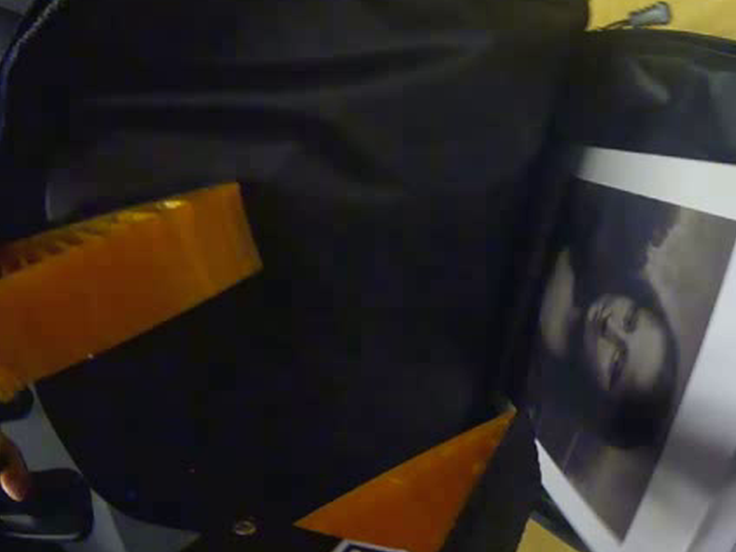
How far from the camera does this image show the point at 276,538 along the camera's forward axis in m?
0.087

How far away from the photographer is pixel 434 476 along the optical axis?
11.6cm

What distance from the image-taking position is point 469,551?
0.295ft

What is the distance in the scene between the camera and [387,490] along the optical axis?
0.367 ft

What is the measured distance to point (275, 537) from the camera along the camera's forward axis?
0.287ft

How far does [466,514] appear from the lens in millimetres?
100

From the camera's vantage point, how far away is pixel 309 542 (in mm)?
86
